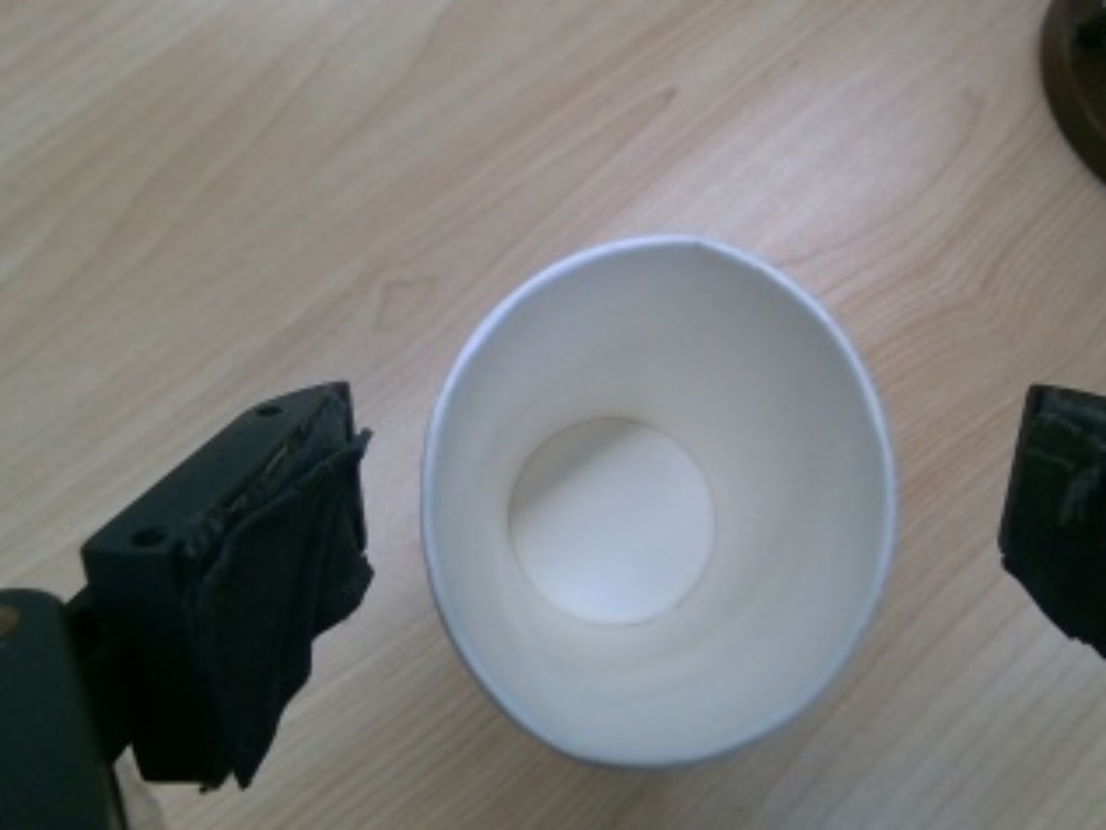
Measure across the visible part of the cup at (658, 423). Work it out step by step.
Actual span ≈ 7.7 cm
Opposite edges: (658, 239), (658, 765)
Span in the image = 765 − 239 = 526 px
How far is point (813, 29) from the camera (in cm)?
23.6
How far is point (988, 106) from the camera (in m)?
0.234
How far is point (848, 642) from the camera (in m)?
0.108
